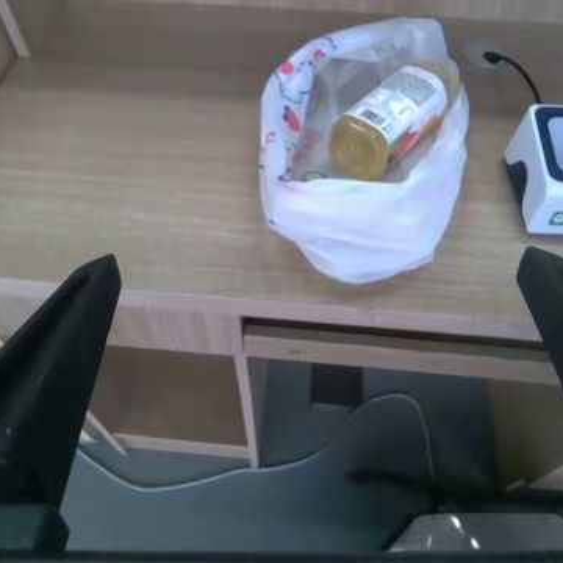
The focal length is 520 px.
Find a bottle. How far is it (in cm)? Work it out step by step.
Position in the image: (396, 116)
Endpoints: (374, 91), (416, 143)
Size in pixels = sqrt((416 - 374)^2 + (143 - 91)^2) = 67 px
True size ≈ 6.7 cm
Depth = focal length * true size / size in pixels = 520 * 6.7 / 67 = 52.0 cm
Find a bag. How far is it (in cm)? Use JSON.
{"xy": [365, 227], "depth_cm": 41.5}
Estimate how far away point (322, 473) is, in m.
1.063
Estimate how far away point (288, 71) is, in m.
0.552
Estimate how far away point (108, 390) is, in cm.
99.8
